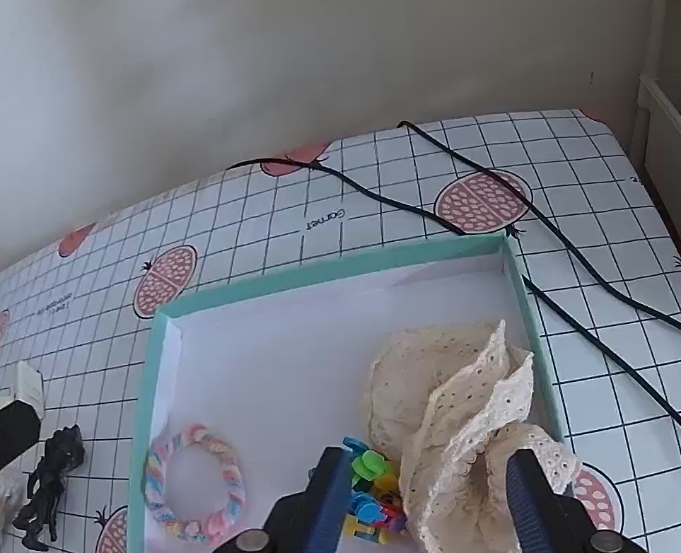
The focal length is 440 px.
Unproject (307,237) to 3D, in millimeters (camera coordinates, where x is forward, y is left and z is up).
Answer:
(316, 24, 28)

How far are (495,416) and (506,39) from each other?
0.363 m

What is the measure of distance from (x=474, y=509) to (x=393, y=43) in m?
0.390

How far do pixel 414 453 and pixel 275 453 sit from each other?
3.73 inches

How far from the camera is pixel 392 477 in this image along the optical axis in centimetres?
16.1

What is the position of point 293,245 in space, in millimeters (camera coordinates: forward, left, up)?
(316, 34, 23)

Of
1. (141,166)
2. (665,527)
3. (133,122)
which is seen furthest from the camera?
(141,166)

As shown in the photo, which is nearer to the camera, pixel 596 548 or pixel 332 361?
pixel 596 548

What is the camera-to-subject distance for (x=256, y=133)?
46.3 cm

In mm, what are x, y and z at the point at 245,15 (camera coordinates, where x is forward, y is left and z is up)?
(354, 101, 249)

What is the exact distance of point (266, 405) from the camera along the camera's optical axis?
24.1 centimetres

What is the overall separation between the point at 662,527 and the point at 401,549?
0.424ft

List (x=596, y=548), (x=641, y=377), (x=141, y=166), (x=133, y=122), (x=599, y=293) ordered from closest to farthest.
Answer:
1. (x=596, y=548)
2. (x=641, y=377)
3. (x=599, y=293)
4. (x=133, y=122)
5. (x=141, y=166)

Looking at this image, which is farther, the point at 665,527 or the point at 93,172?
the point at 93,172

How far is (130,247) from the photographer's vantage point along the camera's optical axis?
0.396 metres

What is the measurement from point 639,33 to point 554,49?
0.305 ft

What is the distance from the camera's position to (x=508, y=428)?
15.9 cm

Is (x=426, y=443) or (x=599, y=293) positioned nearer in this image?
(x=426, y=443)

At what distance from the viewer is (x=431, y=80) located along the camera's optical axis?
0.402m

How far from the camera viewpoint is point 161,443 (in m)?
0.240

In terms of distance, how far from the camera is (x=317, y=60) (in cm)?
39.4

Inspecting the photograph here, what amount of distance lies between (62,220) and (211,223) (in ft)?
1.180

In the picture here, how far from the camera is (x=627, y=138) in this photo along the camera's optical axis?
1.309 ft
